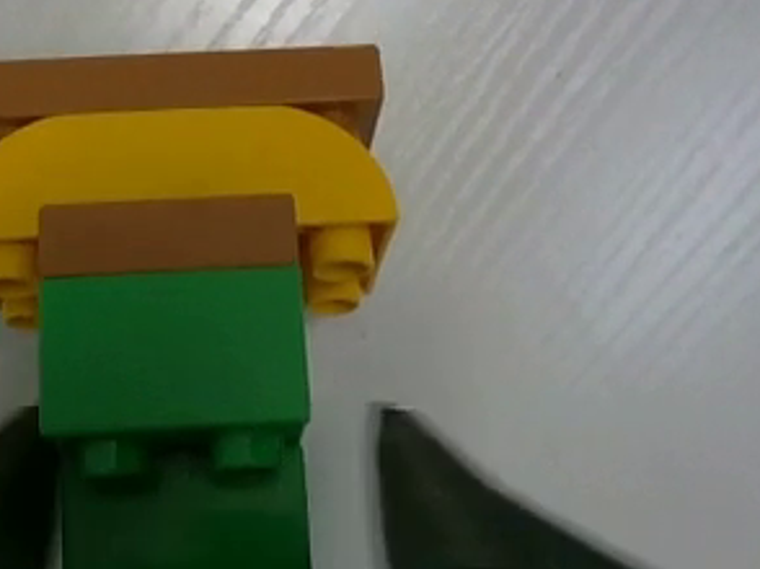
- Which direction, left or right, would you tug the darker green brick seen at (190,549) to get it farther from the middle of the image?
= left
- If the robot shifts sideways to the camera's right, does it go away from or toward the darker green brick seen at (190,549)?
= away from
